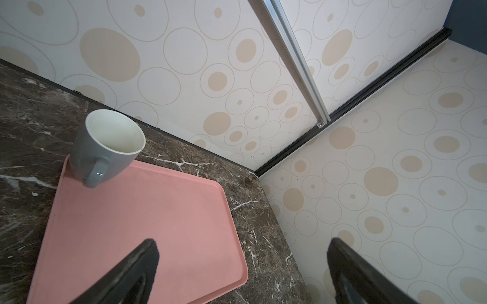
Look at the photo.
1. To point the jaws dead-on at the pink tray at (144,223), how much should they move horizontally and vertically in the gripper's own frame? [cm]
17.5 cm to the left and 16.3 cm down
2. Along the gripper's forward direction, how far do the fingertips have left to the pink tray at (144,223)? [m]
0.165 m
